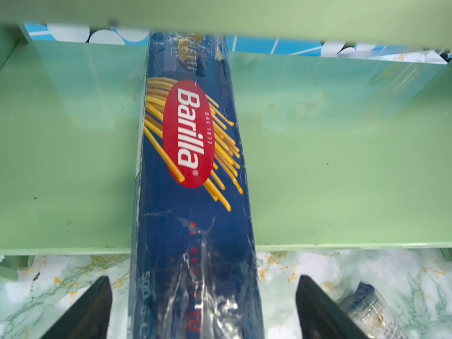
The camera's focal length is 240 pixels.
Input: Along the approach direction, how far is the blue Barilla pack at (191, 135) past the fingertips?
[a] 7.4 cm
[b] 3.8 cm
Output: [a]
